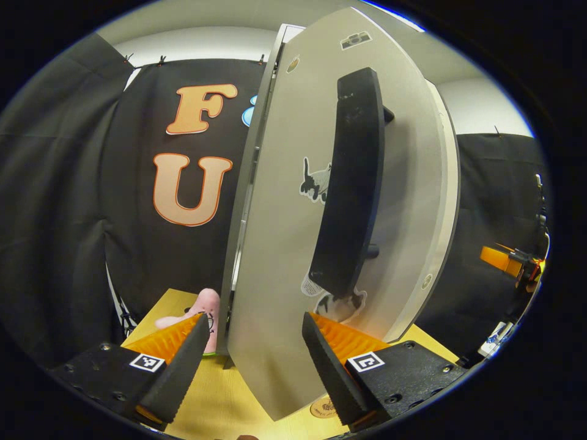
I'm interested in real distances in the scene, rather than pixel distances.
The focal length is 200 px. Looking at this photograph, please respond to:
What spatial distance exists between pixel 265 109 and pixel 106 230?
0.782 metres

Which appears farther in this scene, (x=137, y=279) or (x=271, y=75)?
(x=137, y=279)

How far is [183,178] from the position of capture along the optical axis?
2.097ft

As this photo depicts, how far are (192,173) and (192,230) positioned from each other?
0.252 meters

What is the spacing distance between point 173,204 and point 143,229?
18.6 centimetres

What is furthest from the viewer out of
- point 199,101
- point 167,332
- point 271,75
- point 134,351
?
point 199,101

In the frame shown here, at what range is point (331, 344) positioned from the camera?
9.2 cm

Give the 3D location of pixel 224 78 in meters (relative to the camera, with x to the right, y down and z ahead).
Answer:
(-0.267, -0.735, 0.619)

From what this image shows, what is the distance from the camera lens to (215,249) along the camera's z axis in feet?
2.328

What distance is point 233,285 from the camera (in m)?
0.285

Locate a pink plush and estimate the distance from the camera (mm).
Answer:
(201, 305), 357 mm

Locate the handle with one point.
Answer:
(351, 183)

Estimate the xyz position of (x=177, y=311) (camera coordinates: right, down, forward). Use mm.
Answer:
(-391, 374, 525)

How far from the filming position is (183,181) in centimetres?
64.1

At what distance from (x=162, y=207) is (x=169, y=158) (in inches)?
8.85

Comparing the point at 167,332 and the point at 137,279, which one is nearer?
the point at 167,332

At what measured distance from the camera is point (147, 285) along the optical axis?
652 millimetres

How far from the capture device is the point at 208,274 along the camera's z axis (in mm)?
718

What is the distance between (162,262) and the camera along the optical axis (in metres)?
0.663
